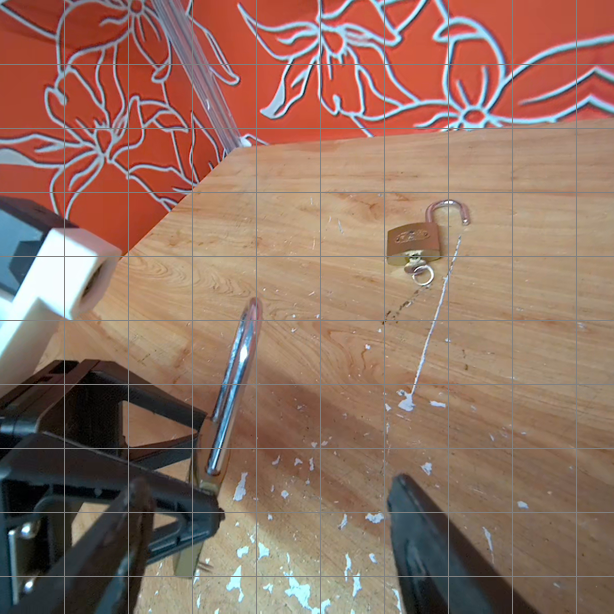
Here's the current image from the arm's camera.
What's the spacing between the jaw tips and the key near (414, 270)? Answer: The distance separating the key near (414, 270) from the fingertips is 279 mm.
